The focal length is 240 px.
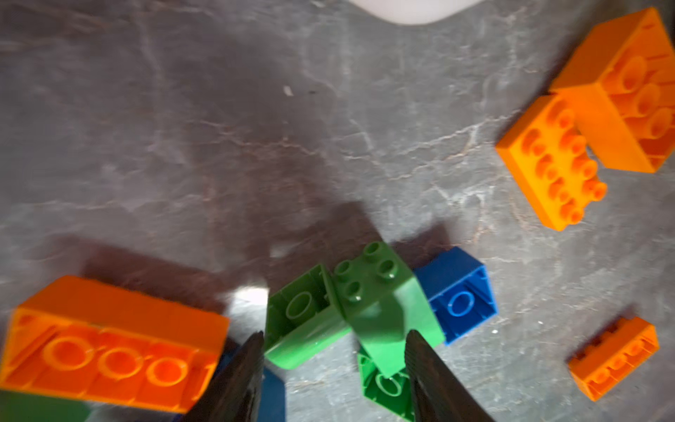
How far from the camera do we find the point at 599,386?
0.19 metres

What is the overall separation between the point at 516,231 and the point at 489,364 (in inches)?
3.80

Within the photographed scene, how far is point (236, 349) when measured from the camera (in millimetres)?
122

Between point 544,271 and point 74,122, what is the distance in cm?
24.7

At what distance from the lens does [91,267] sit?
0.10 metres

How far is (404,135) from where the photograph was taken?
0.11m

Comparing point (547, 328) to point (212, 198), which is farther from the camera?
point (547, 328)

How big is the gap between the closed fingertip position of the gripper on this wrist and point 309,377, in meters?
0.06

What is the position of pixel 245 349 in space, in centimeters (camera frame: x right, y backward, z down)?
(-3.1, -8.3, 4.6)

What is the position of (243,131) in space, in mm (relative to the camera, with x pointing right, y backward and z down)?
(-37, -95, -29)

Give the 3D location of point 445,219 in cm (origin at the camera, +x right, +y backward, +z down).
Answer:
(5.9, -12.7, 0.5)

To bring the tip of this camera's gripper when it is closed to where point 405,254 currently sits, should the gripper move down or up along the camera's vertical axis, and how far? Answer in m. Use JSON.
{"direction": "up", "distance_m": 0.028}

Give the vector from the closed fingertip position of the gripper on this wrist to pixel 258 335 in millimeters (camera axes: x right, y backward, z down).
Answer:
(-28, 4, -6)

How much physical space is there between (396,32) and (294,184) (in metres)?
0.07

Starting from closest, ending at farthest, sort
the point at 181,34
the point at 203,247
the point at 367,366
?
the point at 181,34 → the point at 203,247 → the point at 367,366

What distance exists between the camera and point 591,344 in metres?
0.19

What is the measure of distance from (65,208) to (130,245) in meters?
0.02

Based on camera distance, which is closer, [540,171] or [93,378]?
[93,378]

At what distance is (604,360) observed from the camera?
176 mm

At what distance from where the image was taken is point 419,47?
99mm

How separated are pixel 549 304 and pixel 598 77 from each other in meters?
0.14

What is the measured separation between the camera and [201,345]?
9.4 cm

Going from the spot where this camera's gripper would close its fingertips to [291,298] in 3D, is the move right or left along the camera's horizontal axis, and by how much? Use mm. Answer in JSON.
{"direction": "left", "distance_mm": 19}

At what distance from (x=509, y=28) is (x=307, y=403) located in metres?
0.21

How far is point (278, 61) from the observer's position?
0.09 m

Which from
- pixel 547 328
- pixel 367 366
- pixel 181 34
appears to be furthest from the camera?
pixel 547 328
